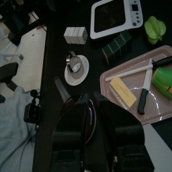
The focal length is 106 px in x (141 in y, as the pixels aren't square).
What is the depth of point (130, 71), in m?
0.31
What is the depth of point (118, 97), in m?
0.29
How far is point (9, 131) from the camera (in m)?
0.41
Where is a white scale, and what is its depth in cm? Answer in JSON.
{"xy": [115, 17], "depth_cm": 38.1}
